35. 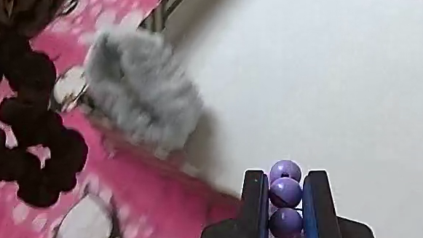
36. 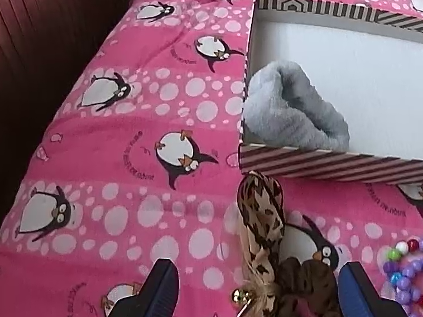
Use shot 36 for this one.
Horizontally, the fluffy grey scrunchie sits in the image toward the right.
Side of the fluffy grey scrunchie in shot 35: left.
